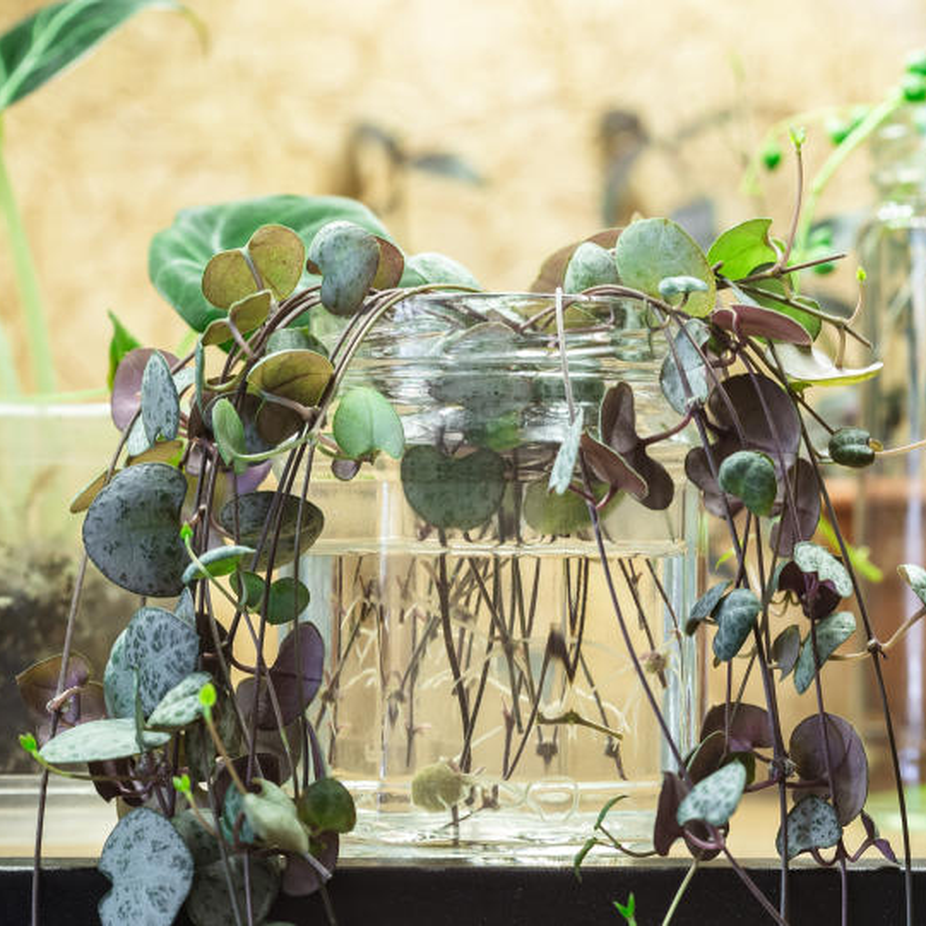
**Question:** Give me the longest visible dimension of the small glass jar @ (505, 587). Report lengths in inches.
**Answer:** ~3.9 in

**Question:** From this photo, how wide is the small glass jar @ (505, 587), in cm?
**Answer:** ~6.8 cm

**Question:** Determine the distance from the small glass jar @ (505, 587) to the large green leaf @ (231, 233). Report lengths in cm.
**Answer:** ~11.3 cm

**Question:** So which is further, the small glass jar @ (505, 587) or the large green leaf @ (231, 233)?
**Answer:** The large green leaf

